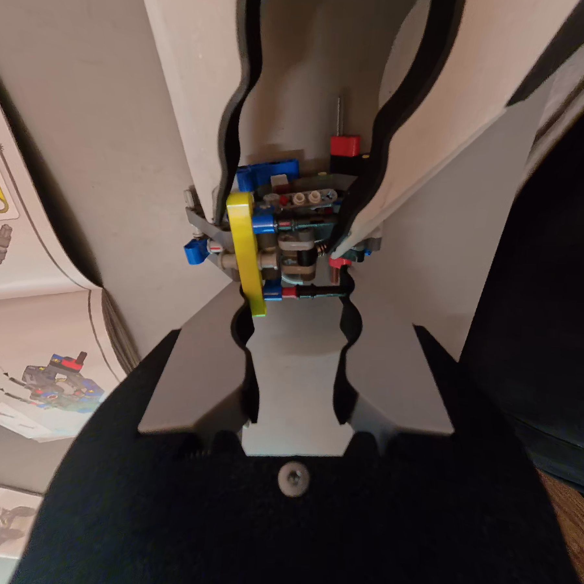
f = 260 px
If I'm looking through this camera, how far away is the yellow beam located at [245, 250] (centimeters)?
The yellow beam located at [245, 250] sits about 10.3 cm away.
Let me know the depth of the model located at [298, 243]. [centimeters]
Roughly 10.7 cm from the viewpoint.
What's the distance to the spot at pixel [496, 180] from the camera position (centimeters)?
Looks like 16.4 cm.
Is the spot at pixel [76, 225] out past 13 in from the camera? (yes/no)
No.
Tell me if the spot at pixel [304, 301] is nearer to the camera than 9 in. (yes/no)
Yes.
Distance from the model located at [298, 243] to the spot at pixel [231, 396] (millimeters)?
Just about 64 mm.
